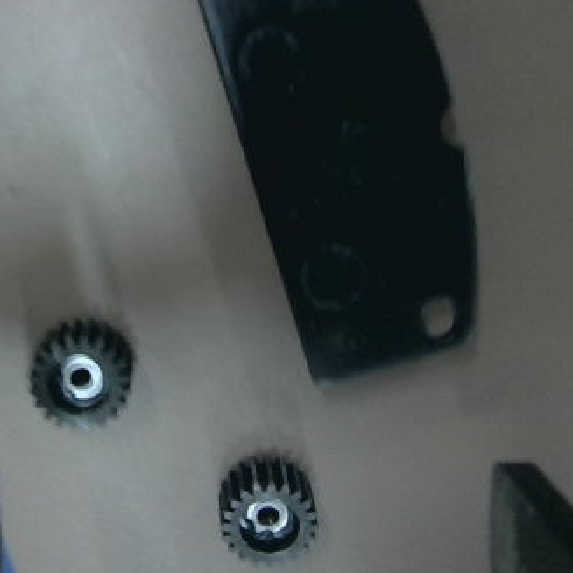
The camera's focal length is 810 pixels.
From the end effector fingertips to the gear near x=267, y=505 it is 2.7 centimetres.
